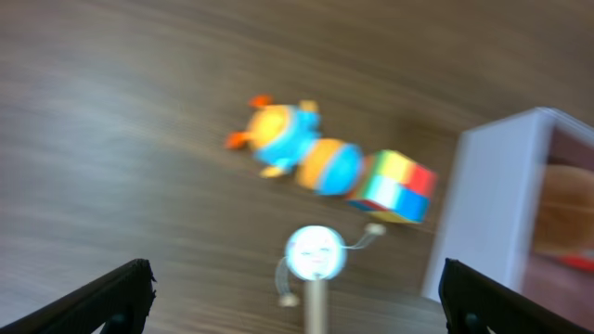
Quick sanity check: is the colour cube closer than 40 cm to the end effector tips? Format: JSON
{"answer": true}

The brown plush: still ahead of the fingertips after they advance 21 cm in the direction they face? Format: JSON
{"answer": false}

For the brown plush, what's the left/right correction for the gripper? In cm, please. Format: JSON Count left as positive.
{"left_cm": -23.7}

